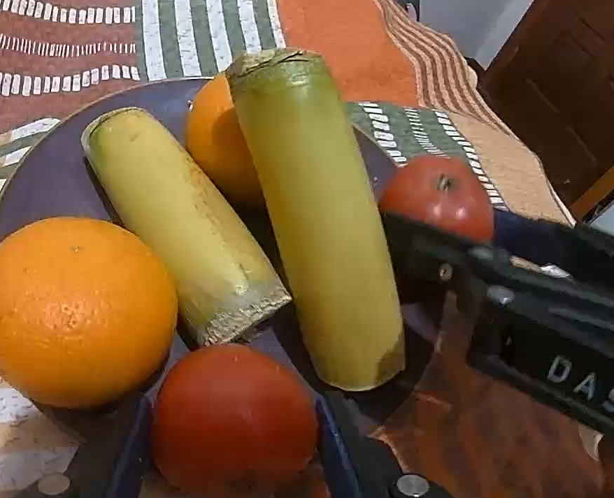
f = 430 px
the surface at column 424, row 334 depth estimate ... 0.17 m
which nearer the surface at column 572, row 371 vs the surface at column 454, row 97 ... the surface at column 572, row 371
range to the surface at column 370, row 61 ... 0.31 m
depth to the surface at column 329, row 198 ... 0.13 m
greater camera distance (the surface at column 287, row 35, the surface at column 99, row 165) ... the surface at column 287, row 35
